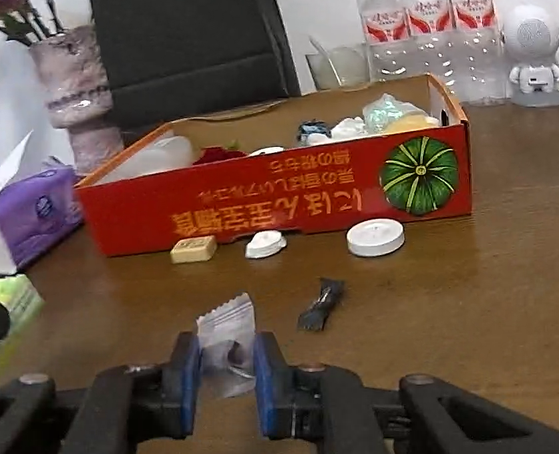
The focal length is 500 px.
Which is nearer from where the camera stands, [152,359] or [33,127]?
[152,359]

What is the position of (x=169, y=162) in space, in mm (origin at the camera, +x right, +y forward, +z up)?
(-112, 500, 67)

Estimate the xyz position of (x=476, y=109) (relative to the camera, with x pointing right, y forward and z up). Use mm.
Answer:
(268, 620, 156)

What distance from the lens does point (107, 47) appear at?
25.76 inches

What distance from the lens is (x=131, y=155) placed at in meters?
0.512

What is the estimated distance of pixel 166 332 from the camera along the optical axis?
0.311 metres

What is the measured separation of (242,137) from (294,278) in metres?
0.305

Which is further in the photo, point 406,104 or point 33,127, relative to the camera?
point 33,127

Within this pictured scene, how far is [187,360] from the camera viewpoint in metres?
0.106

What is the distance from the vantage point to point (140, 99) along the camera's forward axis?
678mm

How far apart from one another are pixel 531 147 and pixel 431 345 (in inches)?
12.43

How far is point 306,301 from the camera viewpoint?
30.9 centimetres

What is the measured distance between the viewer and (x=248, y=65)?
0.627 meters

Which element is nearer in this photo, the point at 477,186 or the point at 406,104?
the point at 477,186

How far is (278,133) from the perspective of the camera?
59.1cm

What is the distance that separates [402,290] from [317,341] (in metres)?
0.065

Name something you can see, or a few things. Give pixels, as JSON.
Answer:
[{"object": "small clear wrapper", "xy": [227, 333]}]

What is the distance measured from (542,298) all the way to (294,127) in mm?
390
